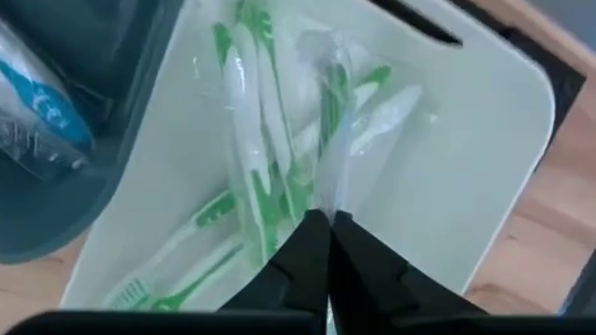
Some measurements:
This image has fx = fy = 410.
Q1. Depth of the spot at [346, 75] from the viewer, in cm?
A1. 19.8 cm

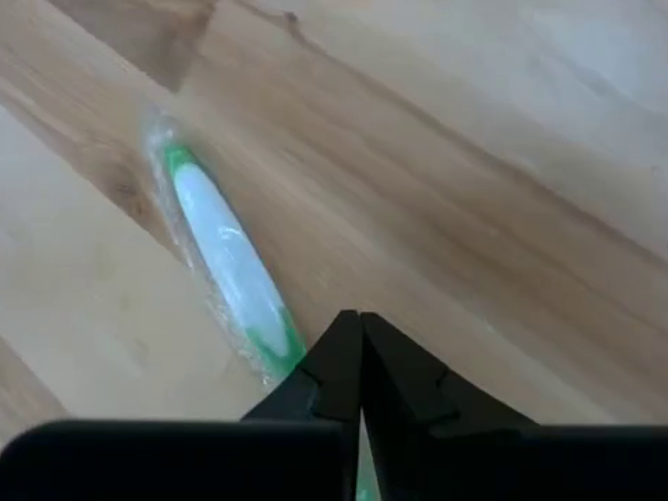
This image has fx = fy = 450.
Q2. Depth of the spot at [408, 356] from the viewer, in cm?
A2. 8.0 cm

